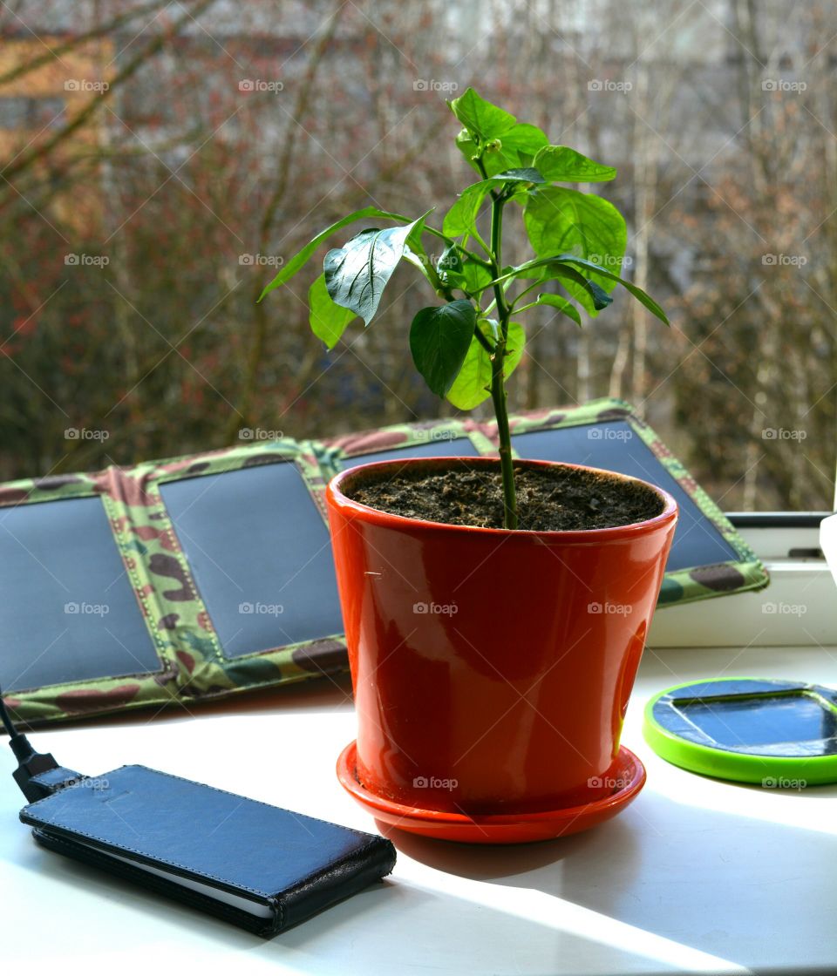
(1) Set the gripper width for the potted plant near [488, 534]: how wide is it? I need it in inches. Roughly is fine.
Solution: about 5 inches
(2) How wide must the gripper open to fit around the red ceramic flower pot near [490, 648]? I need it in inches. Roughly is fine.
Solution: about 6 inches
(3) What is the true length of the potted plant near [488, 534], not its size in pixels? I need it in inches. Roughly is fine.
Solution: about 11 inches
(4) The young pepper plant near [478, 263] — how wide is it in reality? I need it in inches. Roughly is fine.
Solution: about 5 inches
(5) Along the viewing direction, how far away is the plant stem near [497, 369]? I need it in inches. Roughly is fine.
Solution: about 23 inches
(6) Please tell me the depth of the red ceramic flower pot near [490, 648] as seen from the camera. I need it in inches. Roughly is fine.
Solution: about 23 inches
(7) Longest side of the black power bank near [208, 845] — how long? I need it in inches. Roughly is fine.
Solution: about 5 inches
